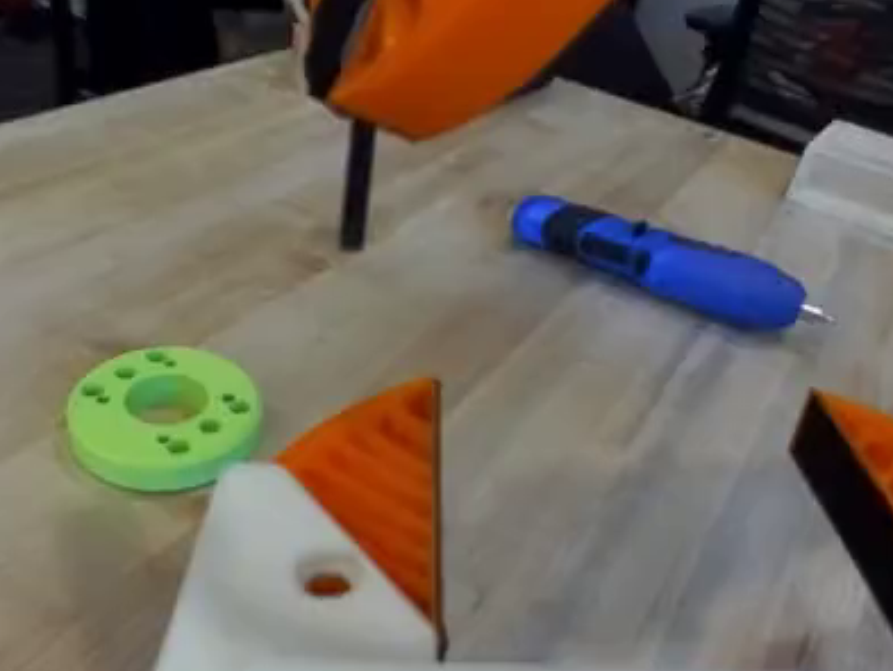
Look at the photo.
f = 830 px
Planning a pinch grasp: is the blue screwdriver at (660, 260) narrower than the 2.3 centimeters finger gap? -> No.
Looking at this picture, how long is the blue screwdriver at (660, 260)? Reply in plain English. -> It measures roughly 22.1 centimeters.
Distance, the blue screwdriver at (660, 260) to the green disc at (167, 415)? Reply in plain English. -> Roughly 33.7 centimeters.
